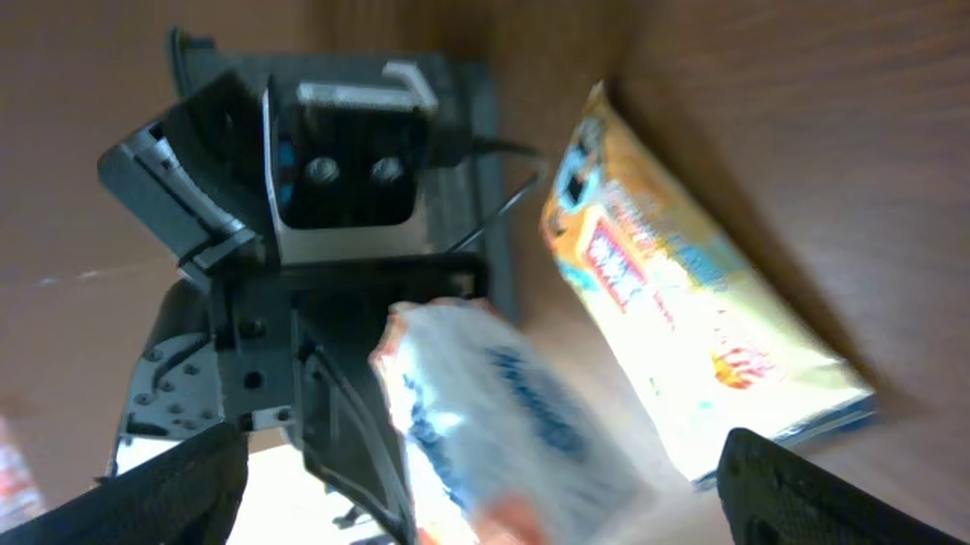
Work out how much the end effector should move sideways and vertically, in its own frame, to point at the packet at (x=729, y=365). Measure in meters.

Right 0.119 m / down 0.069 m

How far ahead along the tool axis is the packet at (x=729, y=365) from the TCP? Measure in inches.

4.9 in

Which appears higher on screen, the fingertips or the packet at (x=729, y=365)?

The packet at (x=729, y=365)

